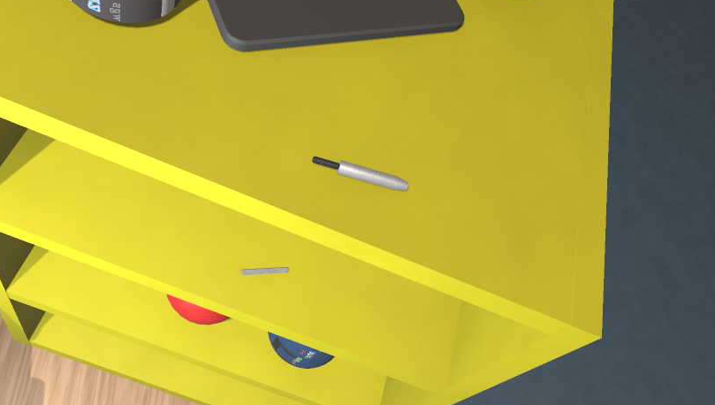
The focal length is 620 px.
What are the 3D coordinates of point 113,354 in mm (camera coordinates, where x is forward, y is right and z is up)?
(666, -265, -164)

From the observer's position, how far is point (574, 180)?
37.1 centimetres

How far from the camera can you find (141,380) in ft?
2.176

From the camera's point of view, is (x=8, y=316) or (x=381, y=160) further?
(x=8, y=316)

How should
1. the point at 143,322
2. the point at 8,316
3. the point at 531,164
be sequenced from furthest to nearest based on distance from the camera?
the point at 8,316 > the point at 143,322 > the point at 531,164

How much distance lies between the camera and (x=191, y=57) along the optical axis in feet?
1.066

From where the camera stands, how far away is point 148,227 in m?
0.431

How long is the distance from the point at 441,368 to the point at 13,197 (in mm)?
319

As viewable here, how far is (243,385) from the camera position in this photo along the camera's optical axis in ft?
2.277

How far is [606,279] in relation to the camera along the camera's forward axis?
180.2cm

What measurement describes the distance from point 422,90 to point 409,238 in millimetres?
100

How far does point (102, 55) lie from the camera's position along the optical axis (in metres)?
0.308

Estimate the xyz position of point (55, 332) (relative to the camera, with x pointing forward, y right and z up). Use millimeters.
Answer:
(658, -324, -139)

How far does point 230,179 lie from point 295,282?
16.5 centimetres

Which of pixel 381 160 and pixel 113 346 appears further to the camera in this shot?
pixel 113 346

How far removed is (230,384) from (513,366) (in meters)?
0.404

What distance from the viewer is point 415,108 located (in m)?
0.358
